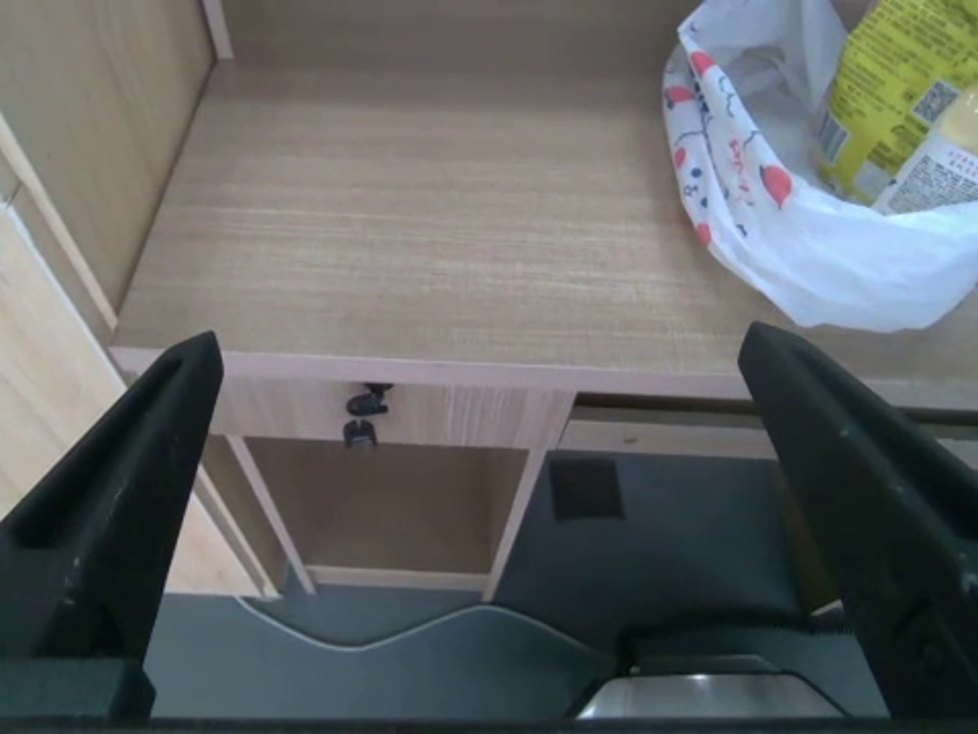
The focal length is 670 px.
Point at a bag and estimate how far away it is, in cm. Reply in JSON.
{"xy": [856, 268], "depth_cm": 36.6}
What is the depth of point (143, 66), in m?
0.451
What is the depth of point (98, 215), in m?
0.404
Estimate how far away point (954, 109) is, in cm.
35.6
